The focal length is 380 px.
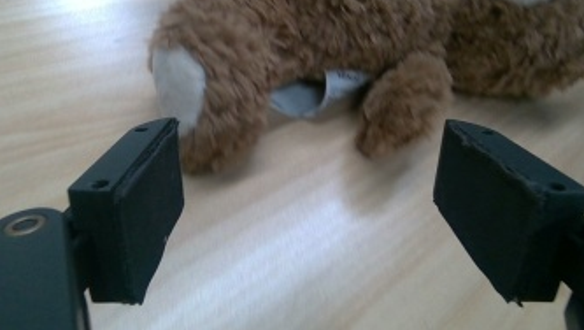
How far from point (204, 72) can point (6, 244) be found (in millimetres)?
128

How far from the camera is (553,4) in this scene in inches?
9.31

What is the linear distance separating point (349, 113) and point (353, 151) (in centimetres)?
3.4

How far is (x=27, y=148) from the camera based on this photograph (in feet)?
0.648

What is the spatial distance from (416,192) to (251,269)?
0.109 meters

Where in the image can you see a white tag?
(313,97)

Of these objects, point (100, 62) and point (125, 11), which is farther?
point (125, 11)

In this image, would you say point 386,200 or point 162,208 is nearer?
point 162,208

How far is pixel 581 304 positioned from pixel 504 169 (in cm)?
2.7

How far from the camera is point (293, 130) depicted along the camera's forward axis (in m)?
0.240

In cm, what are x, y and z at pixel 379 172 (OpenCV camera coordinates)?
(5.3, 0.5, 23.2)

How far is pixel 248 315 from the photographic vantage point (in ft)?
0.551

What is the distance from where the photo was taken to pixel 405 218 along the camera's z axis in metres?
0.215

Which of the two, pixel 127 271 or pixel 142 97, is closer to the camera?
pixel 127 271

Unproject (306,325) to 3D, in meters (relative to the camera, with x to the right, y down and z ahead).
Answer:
(0.006, 0.070, 0.170)

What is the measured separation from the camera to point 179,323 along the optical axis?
0.161 meters

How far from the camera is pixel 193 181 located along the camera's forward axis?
204 millimetres

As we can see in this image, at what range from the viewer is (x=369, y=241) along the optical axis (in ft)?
0.662
